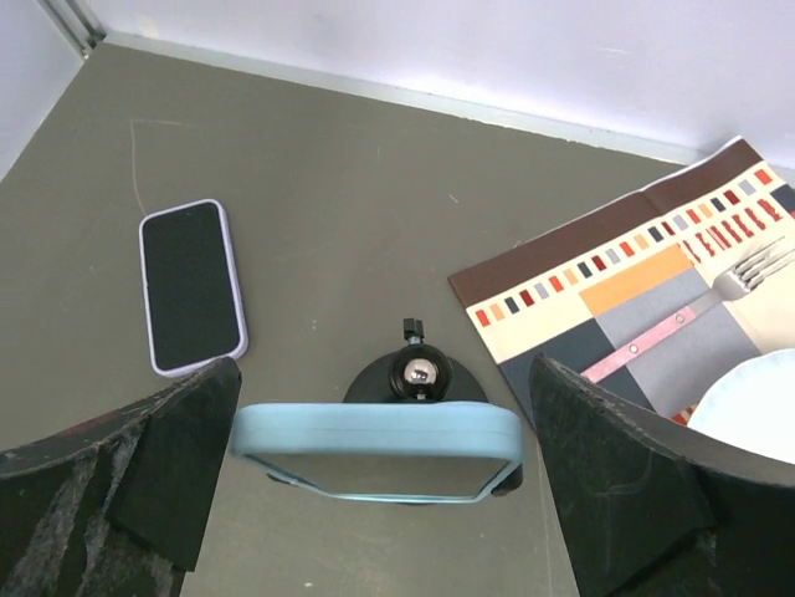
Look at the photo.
the fork left/right from fingers: 296 millimeters to the right
end effector tip to the phone distance: 304 millimeters
the fork offset from the jaw tips along pointing direction: 193 millimeters
